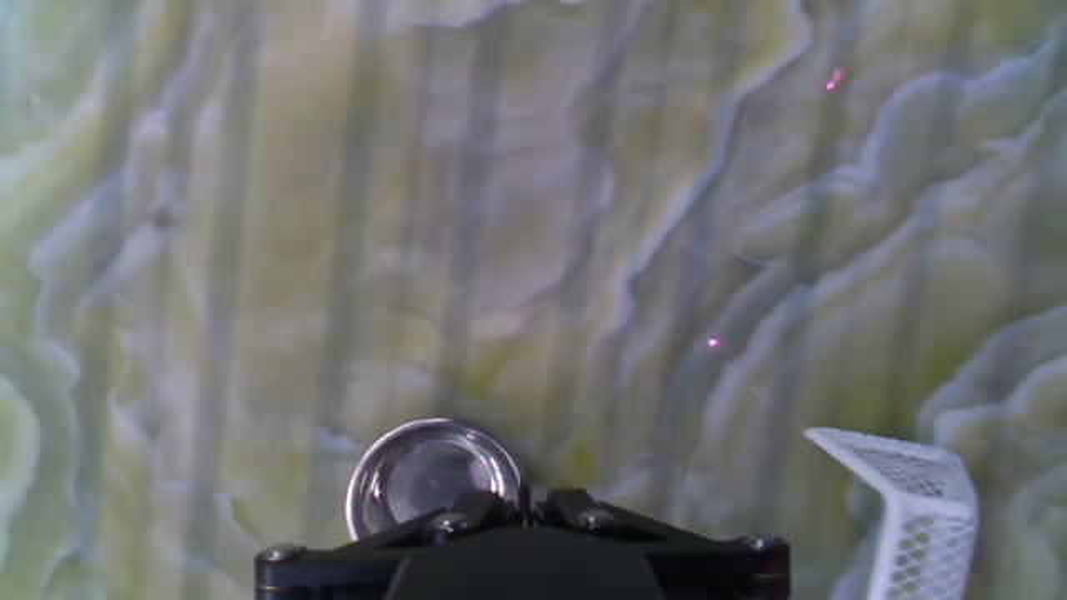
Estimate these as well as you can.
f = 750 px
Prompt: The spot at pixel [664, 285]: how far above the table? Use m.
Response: 0.000 m

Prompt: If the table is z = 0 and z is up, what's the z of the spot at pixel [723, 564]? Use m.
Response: 0.150 m

